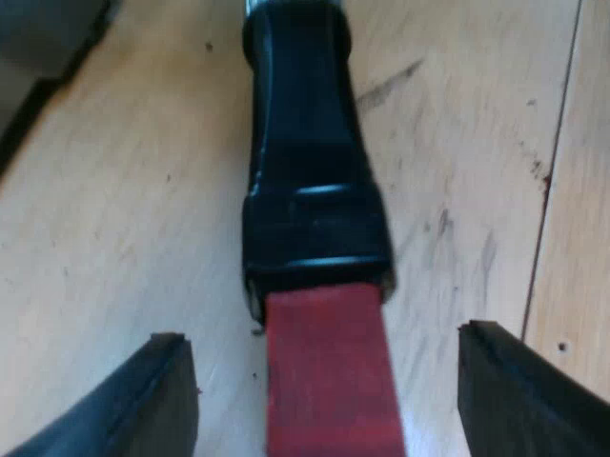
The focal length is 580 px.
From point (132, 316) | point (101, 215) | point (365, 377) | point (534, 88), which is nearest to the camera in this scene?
point (365, 377)

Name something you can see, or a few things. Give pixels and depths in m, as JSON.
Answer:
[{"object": "tabletop", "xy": [124, 209], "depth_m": 0.272}]

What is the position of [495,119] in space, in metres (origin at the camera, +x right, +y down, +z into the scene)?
(0.094, -0.064, 0.299)

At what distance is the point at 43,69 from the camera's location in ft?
0.91

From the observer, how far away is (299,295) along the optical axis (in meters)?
0.10

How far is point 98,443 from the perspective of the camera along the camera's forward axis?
0.08 m

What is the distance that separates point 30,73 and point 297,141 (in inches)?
8.29

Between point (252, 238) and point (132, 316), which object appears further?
point (132, 316)

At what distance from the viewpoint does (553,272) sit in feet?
0.86

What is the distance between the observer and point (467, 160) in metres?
0.29

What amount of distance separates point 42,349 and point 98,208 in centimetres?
6.8

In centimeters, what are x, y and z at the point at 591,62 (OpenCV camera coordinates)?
(15.2, -9.9, 31.7)

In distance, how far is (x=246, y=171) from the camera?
0.28m

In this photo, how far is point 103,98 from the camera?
0.984 ft

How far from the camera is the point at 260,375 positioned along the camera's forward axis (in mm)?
240

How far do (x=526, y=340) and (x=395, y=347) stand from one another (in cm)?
5.7

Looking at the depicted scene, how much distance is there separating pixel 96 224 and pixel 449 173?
17.0 cm

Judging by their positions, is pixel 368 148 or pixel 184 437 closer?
pixel 184 437
